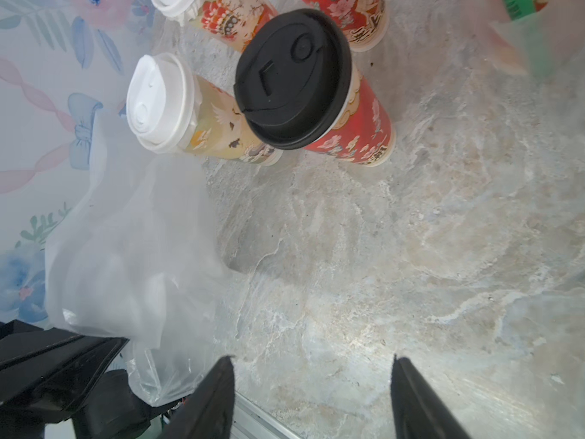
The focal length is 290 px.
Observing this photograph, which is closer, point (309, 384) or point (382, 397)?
point (382, 397)

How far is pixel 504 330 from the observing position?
0.847ft

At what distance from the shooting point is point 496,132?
264 mm

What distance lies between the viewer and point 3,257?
575mm

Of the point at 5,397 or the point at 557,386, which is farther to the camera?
the point at 557,386

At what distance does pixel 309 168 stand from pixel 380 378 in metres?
0.26

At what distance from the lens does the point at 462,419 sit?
0.28 metres

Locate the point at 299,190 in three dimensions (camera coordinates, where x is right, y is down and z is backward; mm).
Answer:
(11, -38, -399)

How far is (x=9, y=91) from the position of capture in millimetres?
539

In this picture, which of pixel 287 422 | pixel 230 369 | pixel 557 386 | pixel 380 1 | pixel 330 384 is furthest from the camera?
pixel 287 422

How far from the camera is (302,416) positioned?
388mm

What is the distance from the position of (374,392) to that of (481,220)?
21.6cm

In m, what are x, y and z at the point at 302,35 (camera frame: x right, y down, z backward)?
(0.007, -0.111, -0.183)

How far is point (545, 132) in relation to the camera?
0.24 metres

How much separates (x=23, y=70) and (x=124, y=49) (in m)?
0.19

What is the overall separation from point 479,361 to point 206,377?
29.0 centimetres

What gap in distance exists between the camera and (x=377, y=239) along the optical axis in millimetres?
333

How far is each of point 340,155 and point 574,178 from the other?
8.11 inches

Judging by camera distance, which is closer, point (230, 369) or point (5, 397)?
point (230, 369)

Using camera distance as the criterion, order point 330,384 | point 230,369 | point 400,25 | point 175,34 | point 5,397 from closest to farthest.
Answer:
point 230,369 → point 5,397 → point 400,25 → point 330,384 → point 175,34

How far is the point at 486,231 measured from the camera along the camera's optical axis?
268 millimetres

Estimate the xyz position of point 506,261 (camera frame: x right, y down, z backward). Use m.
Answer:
(0.205, 0.037, -0.258)

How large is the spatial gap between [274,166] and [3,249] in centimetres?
52.7
